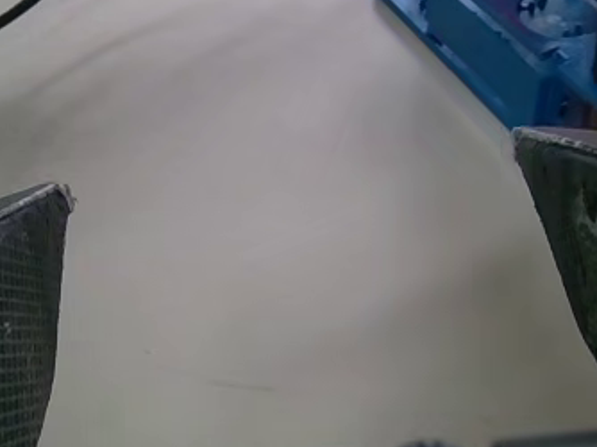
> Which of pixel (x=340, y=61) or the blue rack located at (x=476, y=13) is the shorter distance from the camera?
blue rack located at (x=476, y=13)
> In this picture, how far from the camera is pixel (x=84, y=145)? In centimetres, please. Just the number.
26.9
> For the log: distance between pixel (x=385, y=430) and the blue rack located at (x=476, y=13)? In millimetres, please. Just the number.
141
